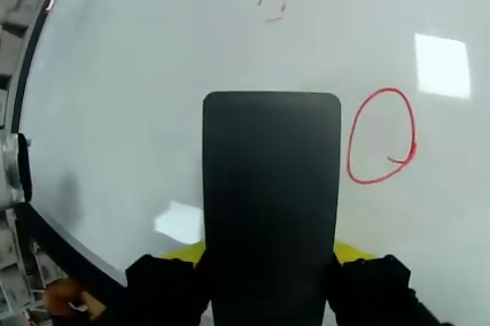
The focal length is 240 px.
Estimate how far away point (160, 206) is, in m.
0.16
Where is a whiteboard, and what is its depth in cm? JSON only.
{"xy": [165, 49], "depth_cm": 15.8}
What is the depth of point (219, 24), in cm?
14.7
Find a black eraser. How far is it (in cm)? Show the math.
Location: (270, 186)
Endpoints: (204, 219), (335, 219)
Size in pixels = 335 - 204 = 131 px
Real size ≈ 4.8 cm
Distance = focal length * real size / size in pixels = 240 * 4.8 / 131 = 8.8 cm
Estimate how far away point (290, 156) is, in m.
0.08
